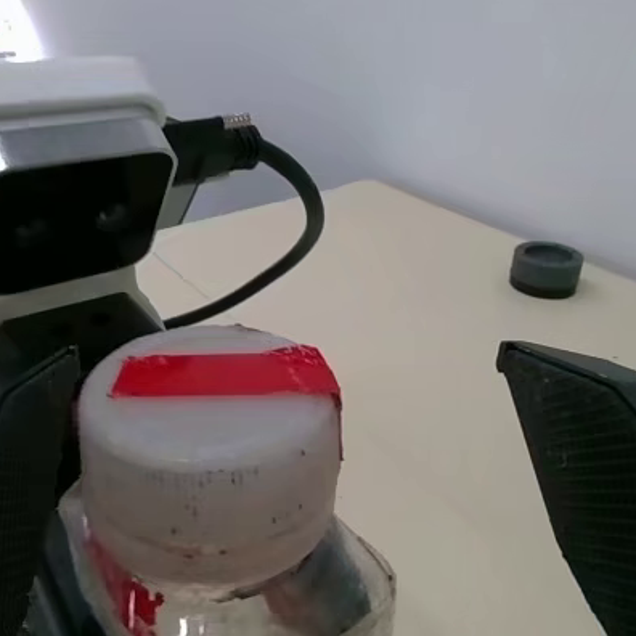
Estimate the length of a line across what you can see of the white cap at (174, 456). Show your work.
Physical size ~ 3.7 cm
Edge pixels: (82, 456), (339, 456)
Size in the image = 339 - 82 = 257 px
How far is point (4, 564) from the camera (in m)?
0.070
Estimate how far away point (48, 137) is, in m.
0.123
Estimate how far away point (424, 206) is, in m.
0.774
